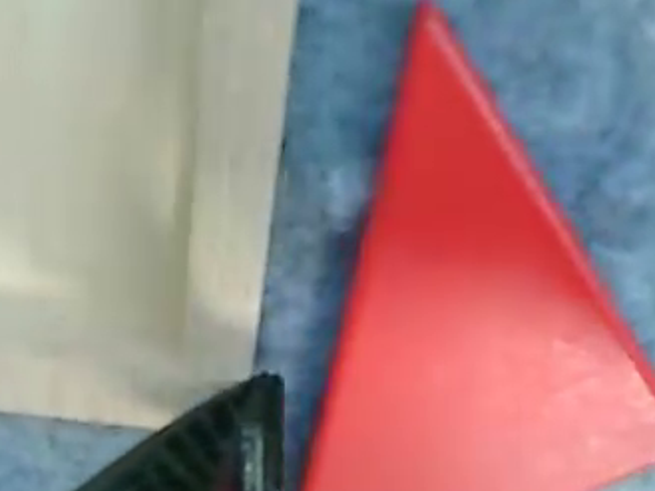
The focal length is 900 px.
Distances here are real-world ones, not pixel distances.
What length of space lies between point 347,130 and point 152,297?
0.114 ft

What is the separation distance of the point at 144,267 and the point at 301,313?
0.022 metres

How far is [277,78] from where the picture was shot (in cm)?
10.0

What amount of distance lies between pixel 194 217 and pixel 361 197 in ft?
0.070

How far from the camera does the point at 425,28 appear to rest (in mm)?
98

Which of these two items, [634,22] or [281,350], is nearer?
[634,22]

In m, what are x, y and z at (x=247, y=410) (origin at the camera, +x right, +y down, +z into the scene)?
(-0.010, 0.021, 0.112)

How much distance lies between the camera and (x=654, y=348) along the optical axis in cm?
12.3

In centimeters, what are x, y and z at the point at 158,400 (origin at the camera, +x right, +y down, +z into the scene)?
(-2.2, 2.1, 12.0)

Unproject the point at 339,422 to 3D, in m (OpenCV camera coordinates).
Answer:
(0.002, 0.024, 0.120)

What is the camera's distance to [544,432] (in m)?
0.118

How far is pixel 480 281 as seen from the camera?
0.360 feet

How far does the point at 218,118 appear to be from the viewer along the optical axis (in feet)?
0.337

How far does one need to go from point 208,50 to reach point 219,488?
0.049 metres

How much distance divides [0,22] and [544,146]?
0.217 feet

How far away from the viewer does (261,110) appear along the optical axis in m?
0.101

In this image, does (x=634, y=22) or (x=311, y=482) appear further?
(x=311, y=482)

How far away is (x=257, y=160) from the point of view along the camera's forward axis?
0.104m

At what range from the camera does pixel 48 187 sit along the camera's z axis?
0.114 m
